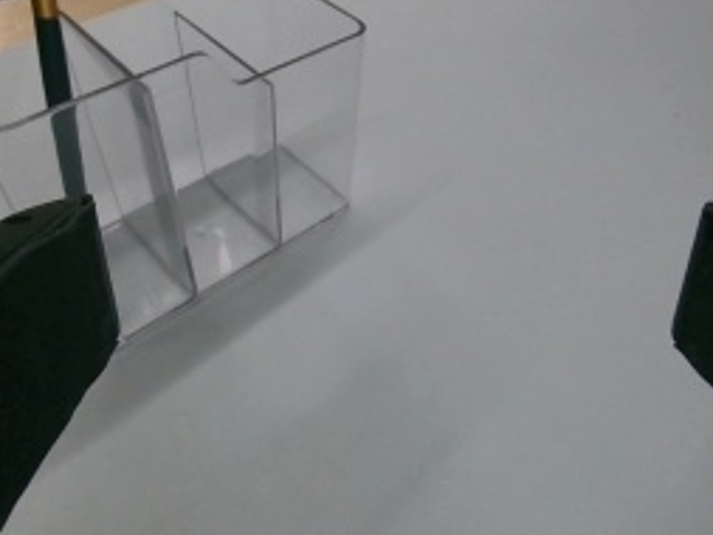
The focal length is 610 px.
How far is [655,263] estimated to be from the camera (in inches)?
10.43

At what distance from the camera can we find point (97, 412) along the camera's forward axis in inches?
8.13

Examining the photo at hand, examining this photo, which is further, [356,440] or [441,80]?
[441,80]

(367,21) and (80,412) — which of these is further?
(367,21)

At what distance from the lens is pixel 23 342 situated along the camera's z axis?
0.229ft

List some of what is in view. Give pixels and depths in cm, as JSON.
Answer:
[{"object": "pencil", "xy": [52, 57], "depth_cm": 18.9}, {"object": "organizer", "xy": [187, 156], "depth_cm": 19.0}]

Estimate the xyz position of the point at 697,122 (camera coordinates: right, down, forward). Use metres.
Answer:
(0.188, -0.080, 0.335)

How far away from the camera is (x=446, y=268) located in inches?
10.12

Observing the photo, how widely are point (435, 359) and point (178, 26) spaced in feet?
0.502

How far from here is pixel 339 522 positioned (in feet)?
0.613

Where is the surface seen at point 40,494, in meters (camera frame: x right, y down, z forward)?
(-0.098, 0.070, 0.188)

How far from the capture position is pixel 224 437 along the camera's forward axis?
203 millimetres

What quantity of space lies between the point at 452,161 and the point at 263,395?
0.154 meters

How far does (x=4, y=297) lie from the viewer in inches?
2.62

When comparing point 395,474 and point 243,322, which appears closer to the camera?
point 395,474

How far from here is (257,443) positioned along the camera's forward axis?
0.202 m

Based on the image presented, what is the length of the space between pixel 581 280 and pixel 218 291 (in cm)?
15.0

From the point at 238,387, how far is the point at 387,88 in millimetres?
198
